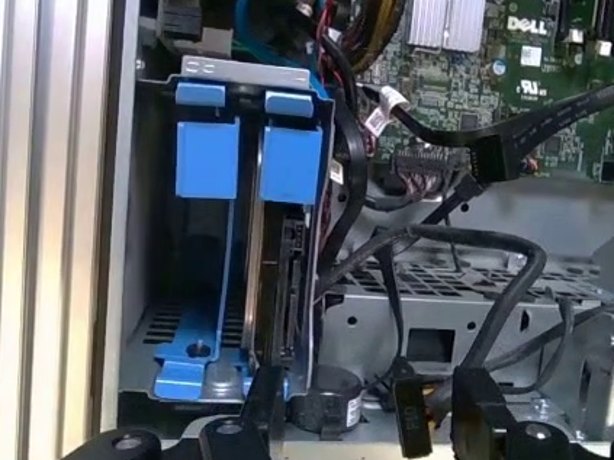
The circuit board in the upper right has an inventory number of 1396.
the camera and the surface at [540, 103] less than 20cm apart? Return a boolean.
false
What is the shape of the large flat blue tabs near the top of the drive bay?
Roughly rectangular
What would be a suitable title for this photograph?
Interior of an Open Computer Case
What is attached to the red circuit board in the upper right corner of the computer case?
The circuit board in the upper right corner is green, not red.
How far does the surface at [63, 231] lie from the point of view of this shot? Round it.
35cm
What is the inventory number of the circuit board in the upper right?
The inventory number of the circuit board is 1396.
